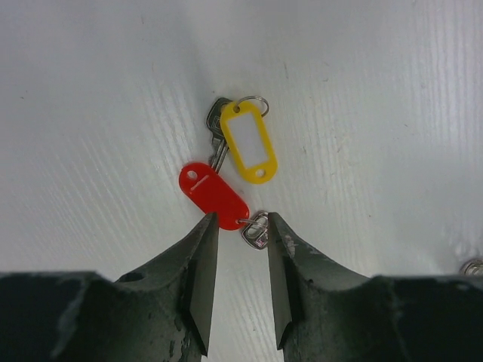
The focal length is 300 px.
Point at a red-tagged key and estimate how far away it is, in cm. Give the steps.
Location: (200, 182)
Opposite edges: (184, 167), (243, 226)
Size in pixels = sqrt((243 - 184)^2 + (226 - 167)^2) = 83 px
True size: about 4.9 cm
Distance = focal length * true size / size in pixels = 300 * 4.9 / 83 = 17.7 cm
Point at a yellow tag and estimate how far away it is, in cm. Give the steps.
Location: (245, 133)
Opposite edges: (234, 102), (262, 182)
Size in pixels = sqrt((262 - 234)^2 + (182 - 102)^2) = 85 px
True size: about 4.7 cm
Distance = focal length * true size / size in pixels = 300 * 4.7 / 85 = 16.6 cm
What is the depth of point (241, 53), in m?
0.145
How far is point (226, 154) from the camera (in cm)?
16.3
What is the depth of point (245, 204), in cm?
17.2
